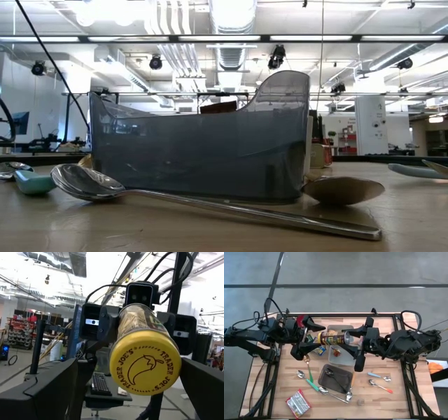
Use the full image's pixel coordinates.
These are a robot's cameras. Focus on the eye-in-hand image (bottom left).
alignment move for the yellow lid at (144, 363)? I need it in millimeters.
10 to the right, 6 up

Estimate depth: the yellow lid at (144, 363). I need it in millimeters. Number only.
99

